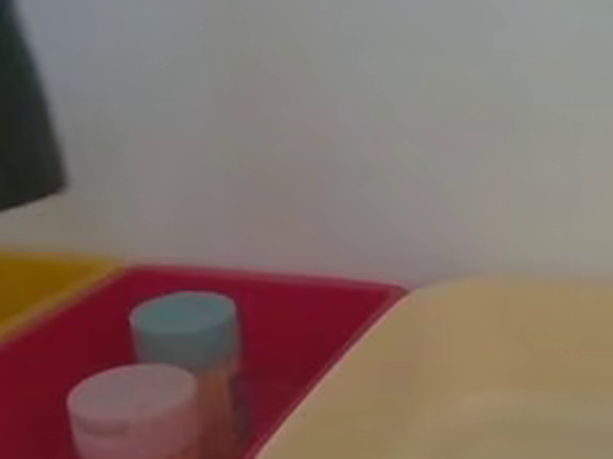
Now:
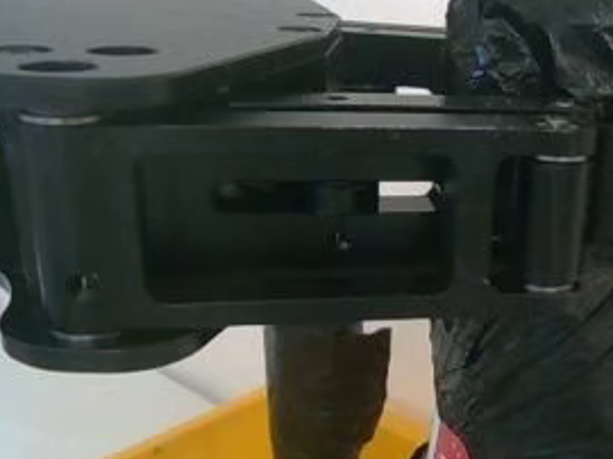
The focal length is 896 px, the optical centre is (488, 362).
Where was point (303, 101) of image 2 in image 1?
out of view
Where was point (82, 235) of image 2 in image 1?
out of view
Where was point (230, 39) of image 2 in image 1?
out of view
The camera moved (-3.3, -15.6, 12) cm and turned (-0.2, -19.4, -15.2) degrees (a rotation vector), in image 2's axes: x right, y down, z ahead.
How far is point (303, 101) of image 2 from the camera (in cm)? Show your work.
Same point in image 1: out of view, so can't triangulate
Depth by eye ≈ 8.9 cm
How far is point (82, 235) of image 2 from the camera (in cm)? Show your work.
Same point in image 1: out of view, so can't triangulate
Depth by eye ≈ 7.8 cm
